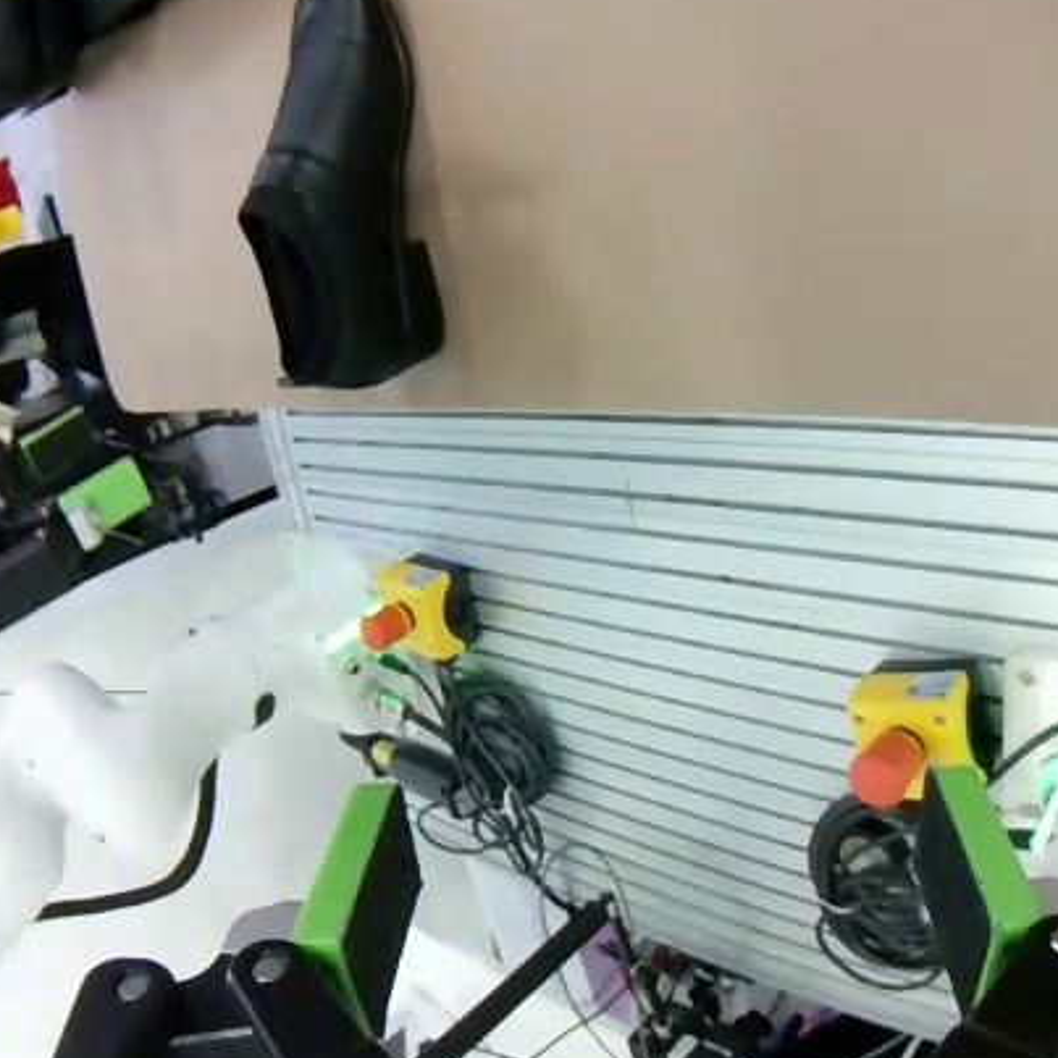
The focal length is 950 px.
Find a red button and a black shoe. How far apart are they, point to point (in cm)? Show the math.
Red button: pixel (893, 762), depth: about 55.1 cm
Black shoe: pixel (350, 284), depth: about 49.6 cm
Offset in the image plane: about 41.6 cm
Depth offset = 55.1 - 49.6 = 5.5 cm
Straight-line distance = sqrt(offset in the image plane^2 + depth offset^2) = sqrt(41.6^2 + 5.5^2) = 42.0 cm
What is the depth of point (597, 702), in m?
0.844
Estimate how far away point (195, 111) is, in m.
0.646
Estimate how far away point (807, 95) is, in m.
0.378
